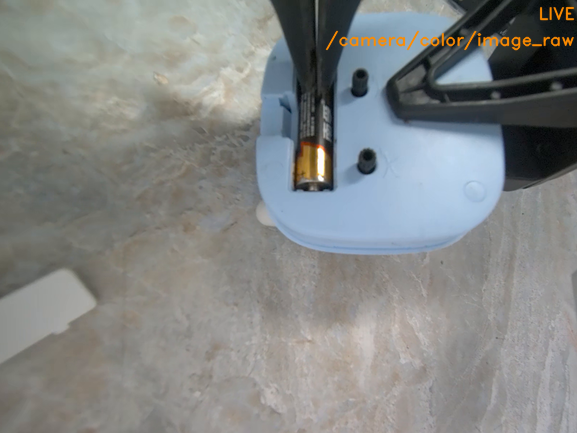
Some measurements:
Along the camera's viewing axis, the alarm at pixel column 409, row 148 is 0.081 m out.
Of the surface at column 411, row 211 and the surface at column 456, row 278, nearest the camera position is the surface at column 411, row 211.
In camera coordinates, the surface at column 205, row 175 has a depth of 0.117 m.
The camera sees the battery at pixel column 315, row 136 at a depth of 0.088 m.
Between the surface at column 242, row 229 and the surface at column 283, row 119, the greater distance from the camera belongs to the surface at column 242, row 229.
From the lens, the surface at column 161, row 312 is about 0.104 m away.
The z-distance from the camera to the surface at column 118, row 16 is 0.115 m.
